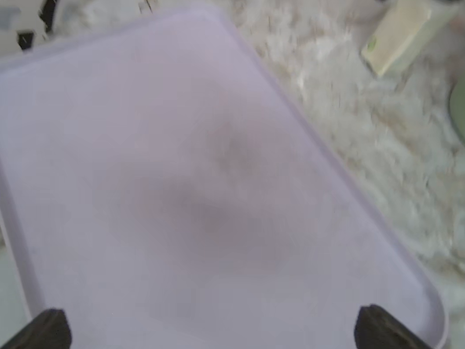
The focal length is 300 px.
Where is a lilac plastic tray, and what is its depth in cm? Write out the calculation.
Location: (191, 224)
Edges: (21, 284), (351, 179)
Span in pixels = sqrt((351 - 21)^2 + (284 - 179)^2) = 346 px
True span ≈ 28.7 cm
Distance = focal length * true span / span in pixels = 300 * 28.7 / 346 = 24.9 cm
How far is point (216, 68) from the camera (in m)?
0.332
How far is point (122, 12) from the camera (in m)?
0.361
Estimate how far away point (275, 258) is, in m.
0.244
